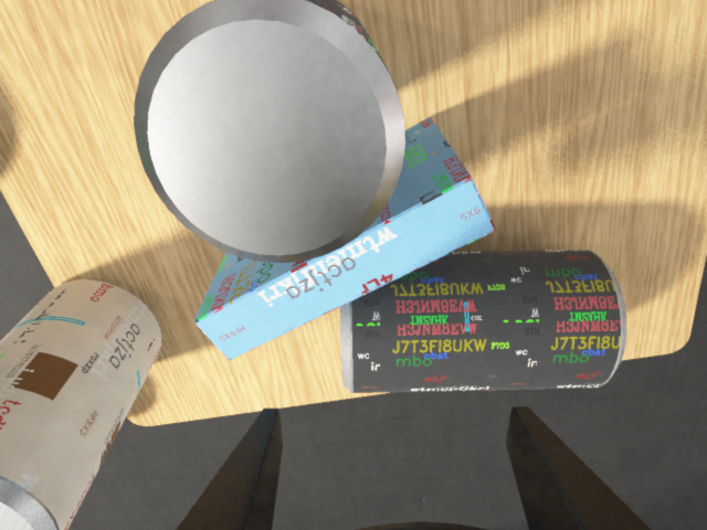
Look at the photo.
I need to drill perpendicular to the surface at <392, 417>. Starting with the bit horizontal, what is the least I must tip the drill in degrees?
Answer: 90°
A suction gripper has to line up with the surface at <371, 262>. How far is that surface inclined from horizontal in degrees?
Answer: 0°
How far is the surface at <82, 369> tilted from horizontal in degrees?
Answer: 90°
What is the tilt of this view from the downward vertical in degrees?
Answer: 29°
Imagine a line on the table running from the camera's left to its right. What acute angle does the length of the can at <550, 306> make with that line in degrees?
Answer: 1°
